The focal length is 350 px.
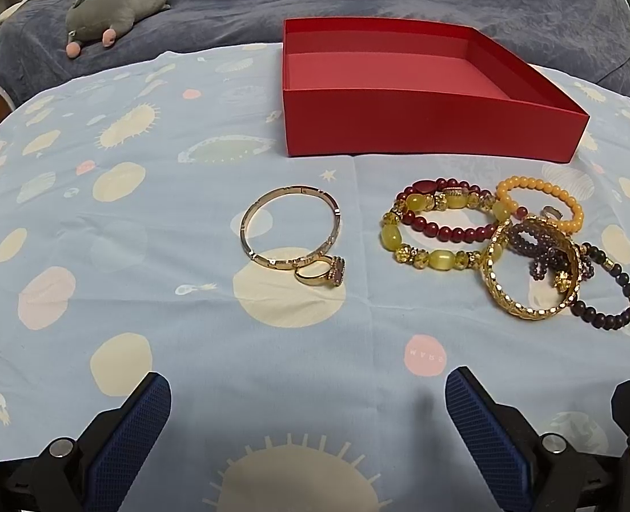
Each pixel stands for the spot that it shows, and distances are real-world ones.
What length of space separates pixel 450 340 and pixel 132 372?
14.5 centimetres

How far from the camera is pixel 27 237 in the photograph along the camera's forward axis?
19.9 centimetres

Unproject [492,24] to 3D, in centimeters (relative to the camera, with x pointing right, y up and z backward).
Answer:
(51.7, 67.5, -76.0)

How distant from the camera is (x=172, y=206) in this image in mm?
209

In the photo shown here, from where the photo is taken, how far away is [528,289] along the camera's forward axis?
0.162 m

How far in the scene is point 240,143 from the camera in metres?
0.250

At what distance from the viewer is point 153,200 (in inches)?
8.41

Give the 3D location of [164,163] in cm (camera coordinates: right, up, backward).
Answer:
(-11.2, 7.0, -24.0)

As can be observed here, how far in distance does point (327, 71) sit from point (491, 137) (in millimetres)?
199

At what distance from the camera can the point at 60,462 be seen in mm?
54

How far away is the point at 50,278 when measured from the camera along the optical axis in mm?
174

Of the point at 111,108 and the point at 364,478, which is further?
the point at 111,108

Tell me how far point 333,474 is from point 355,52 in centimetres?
43.3

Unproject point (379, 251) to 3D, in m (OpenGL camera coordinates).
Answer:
(0.033, 0.002, -0.180)

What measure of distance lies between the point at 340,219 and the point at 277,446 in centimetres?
12.3

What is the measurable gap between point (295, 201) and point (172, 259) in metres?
0.078

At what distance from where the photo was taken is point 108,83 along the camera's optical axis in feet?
1.274

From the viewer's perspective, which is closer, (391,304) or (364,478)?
(364,478)

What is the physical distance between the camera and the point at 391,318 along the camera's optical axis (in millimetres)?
155

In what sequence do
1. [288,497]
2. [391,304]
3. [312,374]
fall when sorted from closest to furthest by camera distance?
[288,497] < [312,374] < [391,304]

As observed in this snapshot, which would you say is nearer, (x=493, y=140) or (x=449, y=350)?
(x=449, y=350)

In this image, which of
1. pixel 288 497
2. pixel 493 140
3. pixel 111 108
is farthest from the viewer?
pixel 111 108

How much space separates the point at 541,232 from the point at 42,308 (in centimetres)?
29.6
